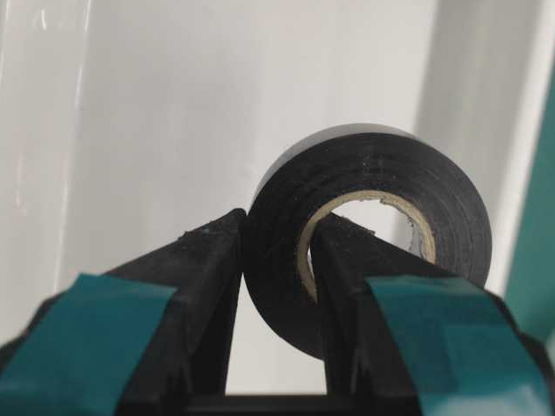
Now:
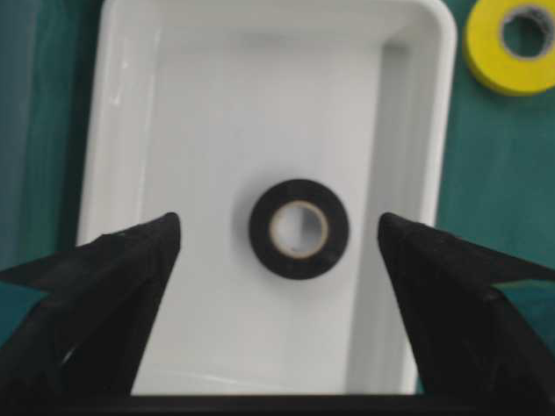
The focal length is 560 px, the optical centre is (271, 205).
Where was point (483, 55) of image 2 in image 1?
out of view
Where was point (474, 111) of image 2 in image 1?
out of view
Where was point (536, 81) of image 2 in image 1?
out of view
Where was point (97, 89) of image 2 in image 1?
out of view
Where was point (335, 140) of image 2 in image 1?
[372, 70]
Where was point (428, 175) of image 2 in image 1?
[524, 136]
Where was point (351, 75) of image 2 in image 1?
out of view
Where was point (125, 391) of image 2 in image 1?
on the gripper
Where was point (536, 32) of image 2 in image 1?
out of view
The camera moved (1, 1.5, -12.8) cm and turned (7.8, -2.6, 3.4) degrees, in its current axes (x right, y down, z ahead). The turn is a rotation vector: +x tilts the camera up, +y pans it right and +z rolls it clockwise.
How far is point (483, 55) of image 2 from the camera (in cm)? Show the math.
In image 1: out of view, so can't triangulate
Estimated depth ≈ 36.0 cm
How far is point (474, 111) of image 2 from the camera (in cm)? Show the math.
In image 1: out of view, so can't triangulate
Estimated depth ≈ 37.6 cm
